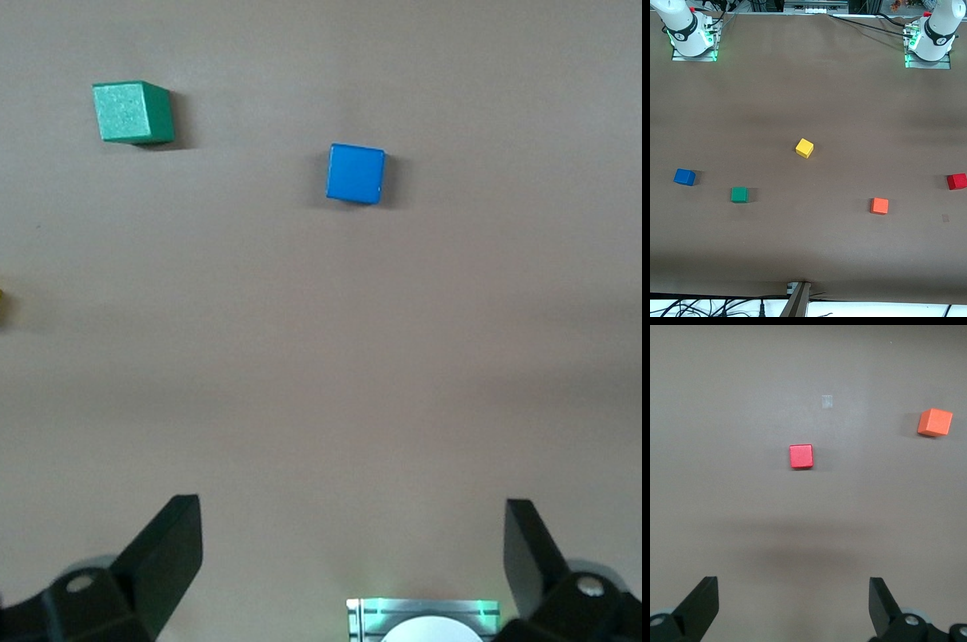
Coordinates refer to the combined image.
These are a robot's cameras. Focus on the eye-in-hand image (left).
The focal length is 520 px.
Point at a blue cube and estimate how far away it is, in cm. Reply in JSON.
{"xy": [356, 174], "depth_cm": 48.2}
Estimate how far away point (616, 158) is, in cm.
51.4
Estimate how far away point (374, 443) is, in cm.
60.5
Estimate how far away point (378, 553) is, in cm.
64.4
